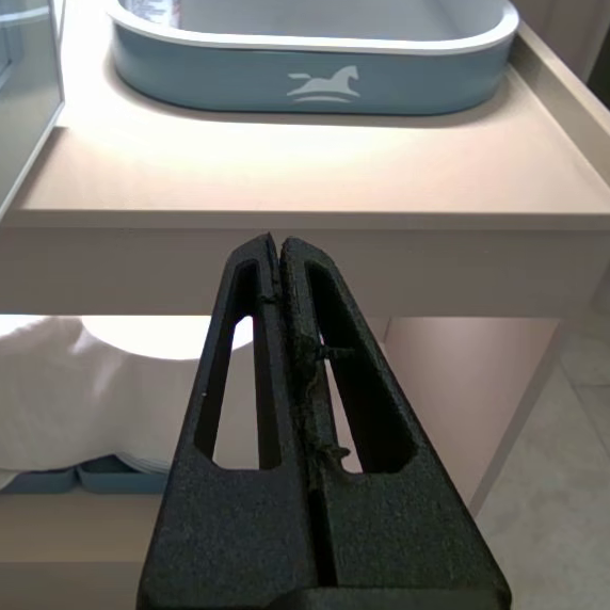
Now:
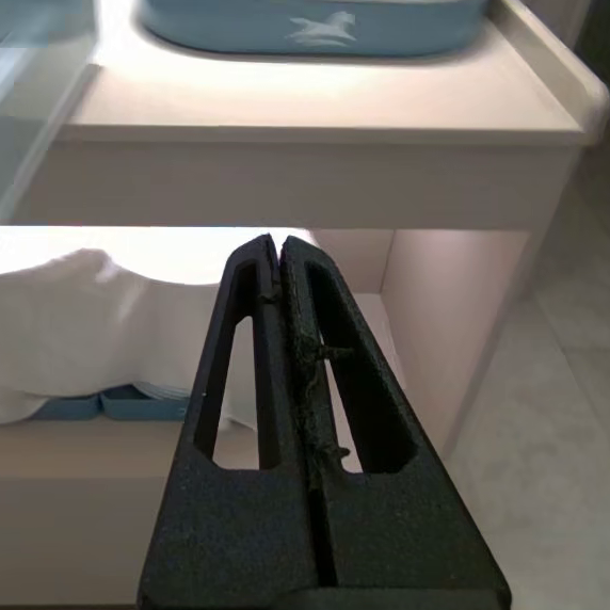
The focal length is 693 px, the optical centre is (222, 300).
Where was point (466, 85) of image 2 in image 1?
[492, 153]
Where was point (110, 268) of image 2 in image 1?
[84, 338]
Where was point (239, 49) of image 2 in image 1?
[228, 105]
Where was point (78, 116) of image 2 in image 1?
[37, 192]
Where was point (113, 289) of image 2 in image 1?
[88, 361]
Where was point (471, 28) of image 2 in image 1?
[494, 79]
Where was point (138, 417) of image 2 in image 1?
[119, 490]
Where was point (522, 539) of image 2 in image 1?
[534, 599]
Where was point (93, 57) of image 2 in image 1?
[57, 117]
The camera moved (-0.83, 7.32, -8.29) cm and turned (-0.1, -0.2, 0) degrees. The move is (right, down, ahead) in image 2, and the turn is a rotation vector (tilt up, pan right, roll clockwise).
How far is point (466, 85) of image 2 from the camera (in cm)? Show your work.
In image 1: (492, 153)
Lens distortion: small
With the camera's turn undone = (492, 153) rotated by (0.1, 0.2, 0) degrees = (495, 152)
Parallax in y = 152 - 85 = 67 px
Pixels from centre = 152 - 300 = -148 px
Depth = (focal length * move down - pixels from centre * move ahead) / parallax = (693 * 7.32 - (-148) * (-8.29)) / 67 = (5072.76 - 1226.92) / 67 = 3845.84 / 67 = 57.4 cm
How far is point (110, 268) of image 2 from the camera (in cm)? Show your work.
In image 1: (84, 338)
Lens distortion: small
With the camera's turn undone = (84, 338) rotated by (0.1, 0.2, 0) degrees = (87, 337)
Parallax in y = 337 - 268 = 69 px
Pixels from centre = 337 - 300 = 37 px
Depth = (focal length * move down - pixels from centre * move ahead) / parallax = (693 * 7.32 - 37 * (-8.29)) / 69 = (5072.76 - (-306.73)) / 69 = 5379.49 / 69 = 78.0 cm
